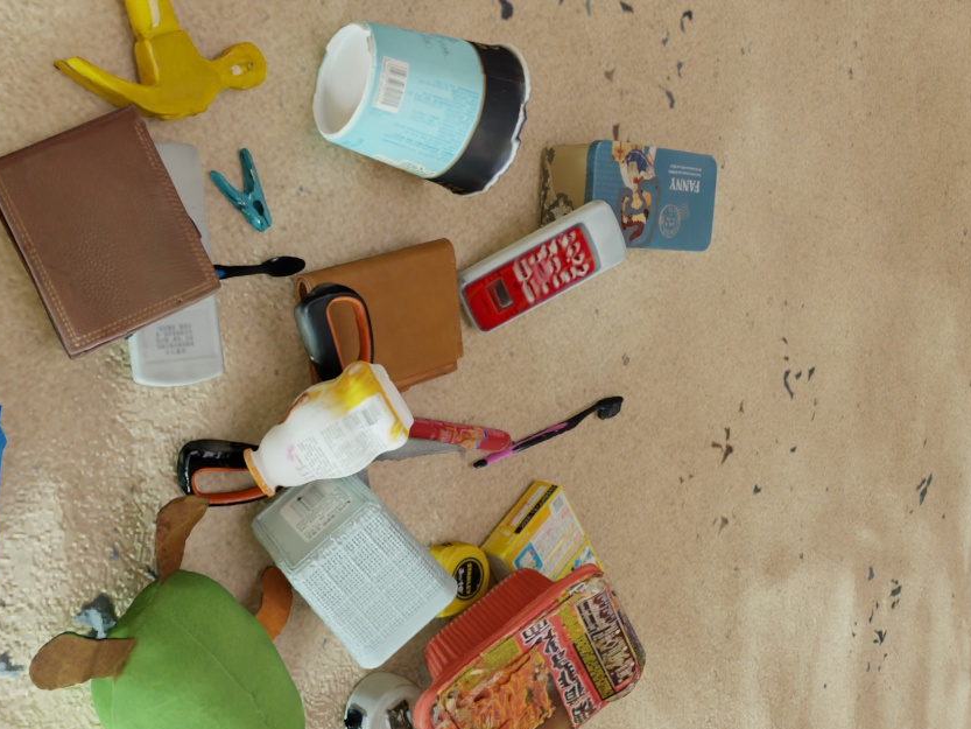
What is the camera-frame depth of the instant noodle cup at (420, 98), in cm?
73.6
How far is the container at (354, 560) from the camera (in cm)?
73.9
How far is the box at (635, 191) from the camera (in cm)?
91.7
